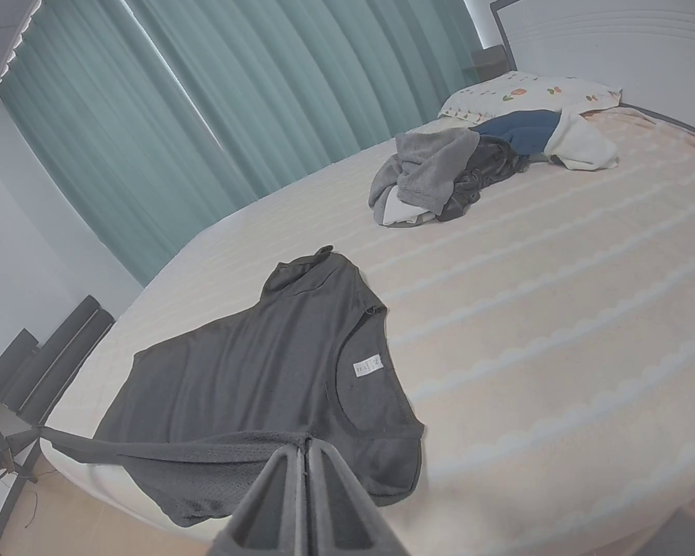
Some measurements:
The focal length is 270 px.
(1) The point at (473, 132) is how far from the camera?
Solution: Approx. 19.0 inches
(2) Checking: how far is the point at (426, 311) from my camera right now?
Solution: Approx. 12.9 inches
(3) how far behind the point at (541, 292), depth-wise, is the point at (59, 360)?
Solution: Approx. 38.8 inches
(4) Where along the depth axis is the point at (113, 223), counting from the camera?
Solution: Approx. 71.7 inches
